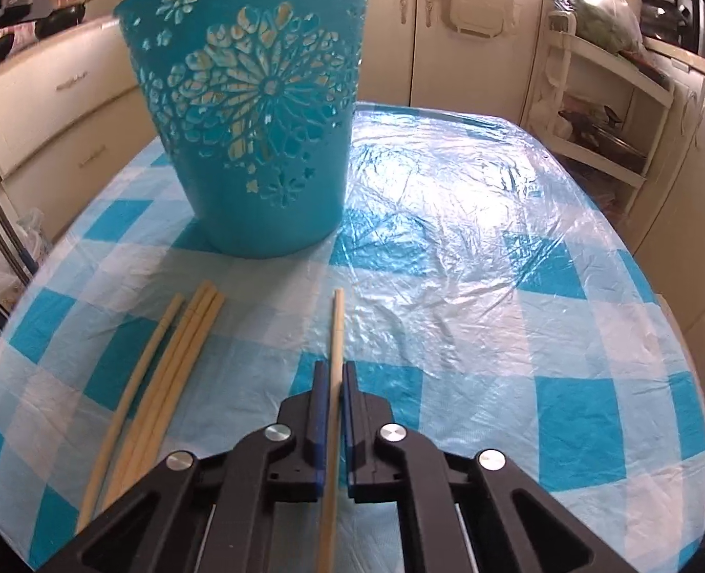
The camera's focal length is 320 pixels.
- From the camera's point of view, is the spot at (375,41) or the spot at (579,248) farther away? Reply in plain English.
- Probably the spot at (375,41).
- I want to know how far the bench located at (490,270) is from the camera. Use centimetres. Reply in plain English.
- Looks like 17.6 cm.
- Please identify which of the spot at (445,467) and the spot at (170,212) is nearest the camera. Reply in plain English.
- Looks like the spot at (445,467).
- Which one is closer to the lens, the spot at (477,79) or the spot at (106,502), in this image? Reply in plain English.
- The spot at (106,502) is closer.
